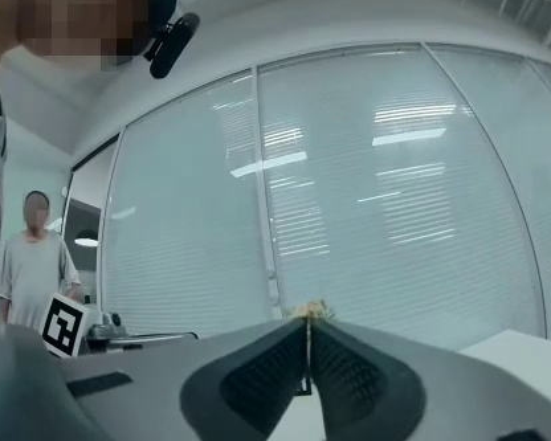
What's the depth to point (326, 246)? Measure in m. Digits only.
0.698
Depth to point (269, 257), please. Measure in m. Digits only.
0.735
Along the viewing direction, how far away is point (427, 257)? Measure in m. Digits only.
0.574
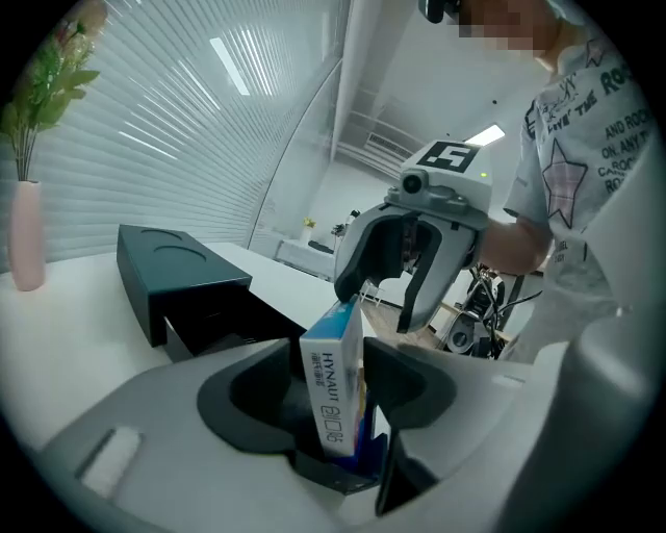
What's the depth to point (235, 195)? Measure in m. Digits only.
0.582
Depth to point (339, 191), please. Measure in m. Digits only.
3.041
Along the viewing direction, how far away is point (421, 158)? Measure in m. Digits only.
0.135
